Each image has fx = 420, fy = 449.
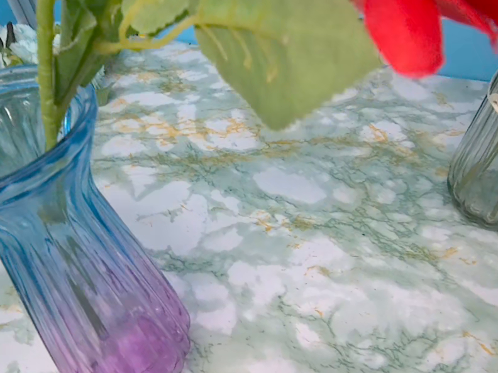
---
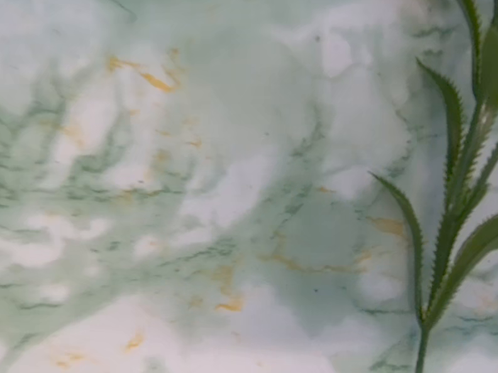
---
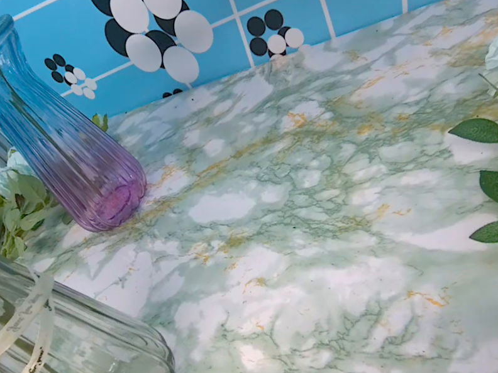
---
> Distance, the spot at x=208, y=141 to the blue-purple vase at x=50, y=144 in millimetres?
Somewhere around 186 mm.
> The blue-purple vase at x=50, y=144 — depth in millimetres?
About 447 mm from the camera.
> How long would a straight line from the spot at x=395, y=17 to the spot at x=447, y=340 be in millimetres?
That's roughly 384 mm.
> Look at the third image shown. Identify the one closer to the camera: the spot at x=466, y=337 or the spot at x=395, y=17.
Going with the spot at x=466, y=337.
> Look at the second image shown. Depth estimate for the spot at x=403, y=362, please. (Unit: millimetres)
Approximately 148 mm.
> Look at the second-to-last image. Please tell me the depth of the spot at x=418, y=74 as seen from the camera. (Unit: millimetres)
159 mm.
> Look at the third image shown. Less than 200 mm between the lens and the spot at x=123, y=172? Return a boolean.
false
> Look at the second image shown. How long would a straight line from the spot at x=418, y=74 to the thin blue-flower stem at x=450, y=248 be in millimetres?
It comes to 58 mm.
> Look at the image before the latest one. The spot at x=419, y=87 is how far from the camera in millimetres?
About 158 mm.
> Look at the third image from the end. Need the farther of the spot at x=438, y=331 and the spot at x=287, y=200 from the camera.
I think the spot at x=287, y=200.
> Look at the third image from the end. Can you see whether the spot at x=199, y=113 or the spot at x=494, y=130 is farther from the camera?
The spot at x=199, y=113, by depth.
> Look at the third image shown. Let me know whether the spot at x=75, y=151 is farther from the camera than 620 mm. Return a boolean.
false
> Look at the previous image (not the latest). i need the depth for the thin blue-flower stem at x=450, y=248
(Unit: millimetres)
That's 149 mm.
